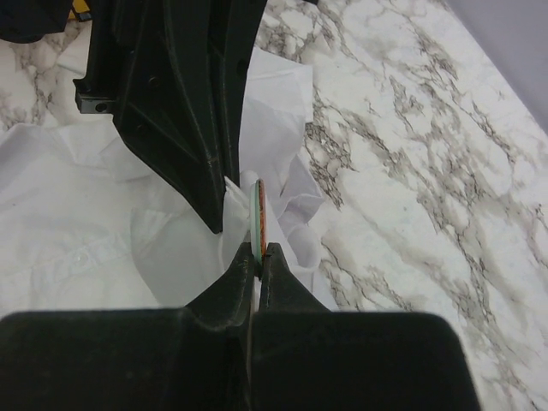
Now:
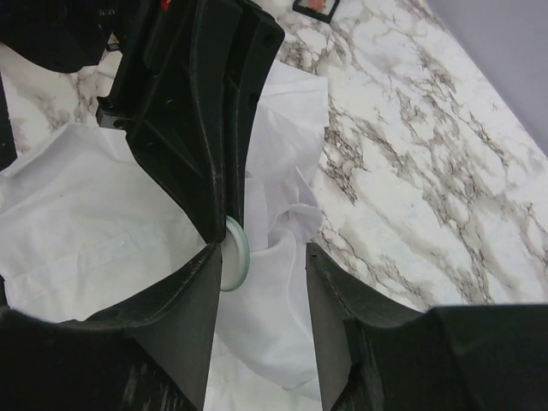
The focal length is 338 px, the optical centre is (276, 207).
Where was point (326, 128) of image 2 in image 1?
[310, 123]
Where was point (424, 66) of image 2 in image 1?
[422, 50]
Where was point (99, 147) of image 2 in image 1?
[57, 150]
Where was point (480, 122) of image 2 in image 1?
[484, 113]
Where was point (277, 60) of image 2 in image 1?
[258, 47]
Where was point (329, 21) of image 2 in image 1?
[316, 2]
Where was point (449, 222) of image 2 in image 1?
[446, 227]
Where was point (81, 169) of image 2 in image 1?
[36, 175]
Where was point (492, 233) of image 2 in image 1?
[495, 239]
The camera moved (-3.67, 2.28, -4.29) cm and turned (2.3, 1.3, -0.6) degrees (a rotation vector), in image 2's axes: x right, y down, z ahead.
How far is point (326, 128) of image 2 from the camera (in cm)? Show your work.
In image 1: (310, 123)
Lens distortion: small
Corrected for the turn = (310, 123) rotated by (-2.3, -1.3, 0.6) degrees = (303, 138)
Parallax in x = 303 − 326 = -23 px
Pixels from centre = 303 − 276 = 27 px
Depth = (focal length × move right − pixels from centre × move ahead) / parallax = (338 × (-3.67) − 27 × (-4.29)) / (-23) = (-1240.46 − (-115.83)) / (-23) = -1124.63 / (-23) = 48.9 cm
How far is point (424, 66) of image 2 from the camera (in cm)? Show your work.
In image 1: (422, 50)
Lens distortion: small
Corrected for the turn = (422, 50) rotated by (-2.3, -1.3, 0.6) degrees = (412, 69)
Parallax in x = 412 − 424 = -12 px
Pixels from centre = 412 − 276 = 136 px
Depth = (focal length × move right − pixels from centre × move ahead) / parallax = (338 × (-3.67) − 136 × (-4.29)) / (-12) = (-1240.46 − (-583.44)) / (-12) = -657.02 / (-12) = 54.8 cm
